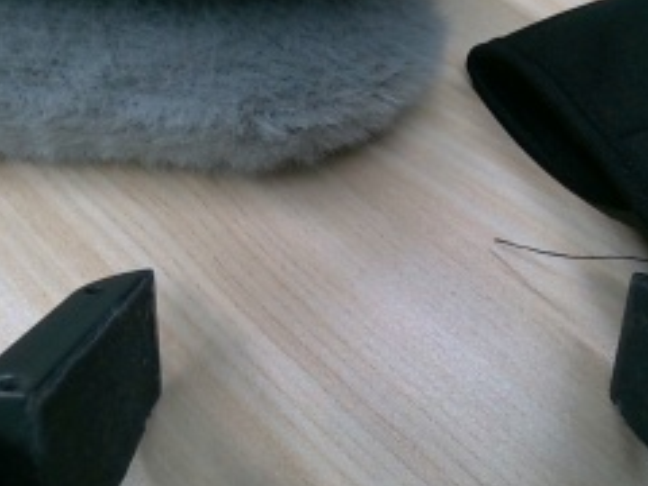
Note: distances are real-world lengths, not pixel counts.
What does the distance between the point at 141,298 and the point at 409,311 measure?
5.2 centimetres

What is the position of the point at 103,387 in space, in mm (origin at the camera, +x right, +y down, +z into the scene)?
(-26, 17, 69)

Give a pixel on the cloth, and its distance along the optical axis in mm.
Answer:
(95, 58), 124 mm

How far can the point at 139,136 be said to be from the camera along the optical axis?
0.122m

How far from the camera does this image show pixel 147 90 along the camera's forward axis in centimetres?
12.2

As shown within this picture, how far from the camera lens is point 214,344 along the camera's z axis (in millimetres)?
108

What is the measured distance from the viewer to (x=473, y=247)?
11.7cm

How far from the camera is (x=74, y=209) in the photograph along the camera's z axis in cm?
12.3

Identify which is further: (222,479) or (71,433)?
(222,479)

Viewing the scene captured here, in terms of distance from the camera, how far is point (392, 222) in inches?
4.75

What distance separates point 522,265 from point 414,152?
0.034m

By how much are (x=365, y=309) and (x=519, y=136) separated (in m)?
0.054

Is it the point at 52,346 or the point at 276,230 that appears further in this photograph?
the point at 276,230

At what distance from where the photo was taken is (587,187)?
122 millimetres

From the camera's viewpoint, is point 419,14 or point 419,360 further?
point 419,14

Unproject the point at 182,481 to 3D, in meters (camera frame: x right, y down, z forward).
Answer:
(-0.023, 0.039, 0.096)

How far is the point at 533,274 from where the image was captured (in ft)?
0.375
